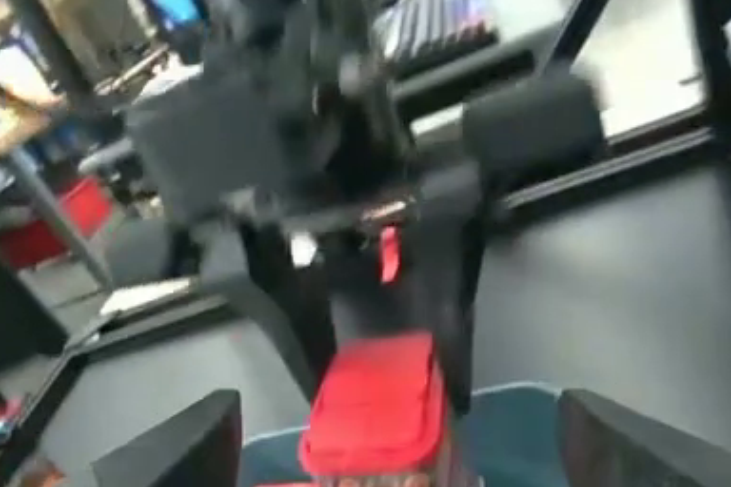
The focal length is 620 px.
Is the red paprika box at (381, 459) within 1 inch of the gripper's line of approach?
no
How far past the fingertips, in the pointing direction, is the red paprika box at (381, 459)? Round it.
~7 centimetres
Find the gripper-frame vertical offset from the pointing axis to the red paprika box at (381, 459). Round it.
down: 6 centimetres
